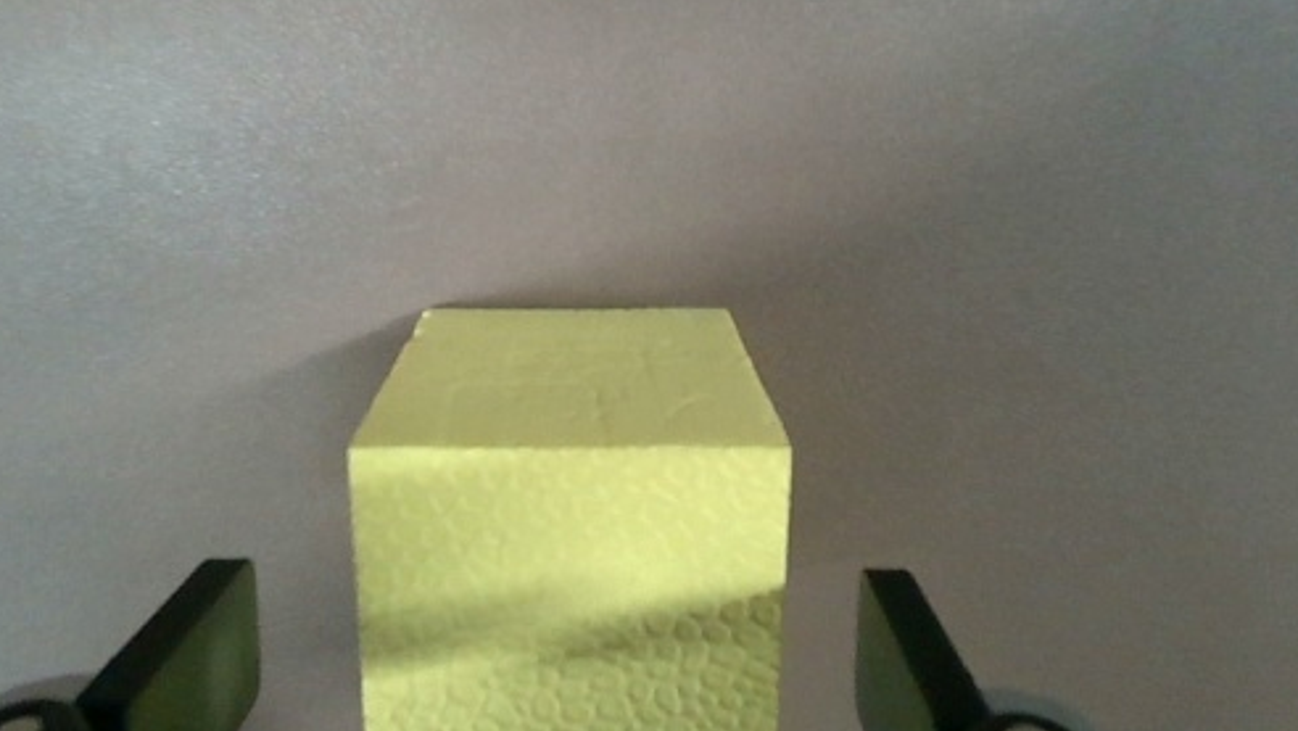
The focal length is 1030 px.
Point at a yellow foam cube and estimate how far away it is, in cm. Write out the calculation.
Position in the image: (571, 476)
Edge pixels: (357, 564), (784, 564)
Size in pixels = 784 - 357 = 427 px
True size: about 6.0 cm
Distance = focal length * true size / size in pixels = 1030 * 6.0 / 427 = 14.5 cm
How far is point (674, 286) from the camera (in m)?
0.201
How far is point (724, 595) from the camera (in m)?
0.143
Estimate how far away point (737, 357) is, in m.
0.174
